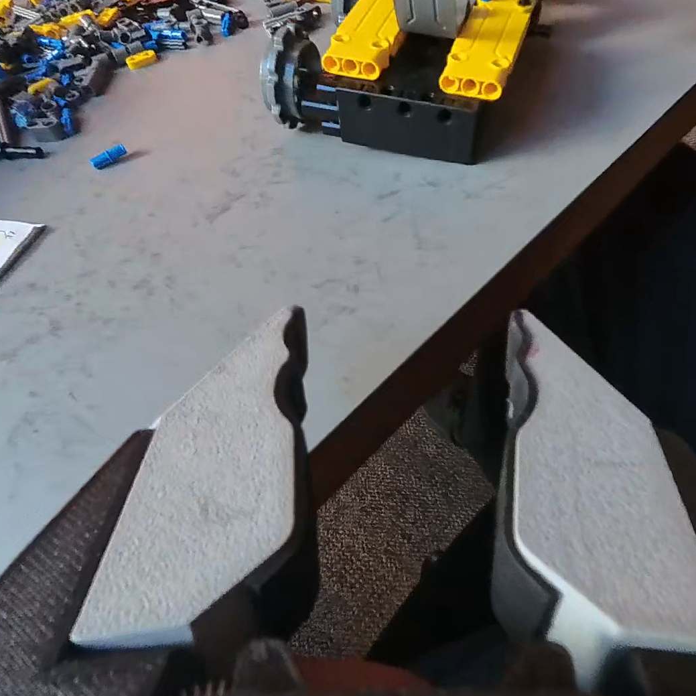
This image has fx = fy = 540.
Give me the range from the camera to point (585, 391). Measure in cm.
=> 9.6
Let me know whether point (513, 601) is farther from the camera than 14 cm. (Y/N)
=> N
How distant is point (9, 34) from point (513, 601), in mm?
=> 410
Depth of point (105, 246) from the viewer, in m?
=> 0.226
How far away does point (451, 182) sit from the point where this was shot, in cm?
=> 21.4
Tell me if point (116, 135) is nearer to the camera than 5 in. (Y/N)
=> N
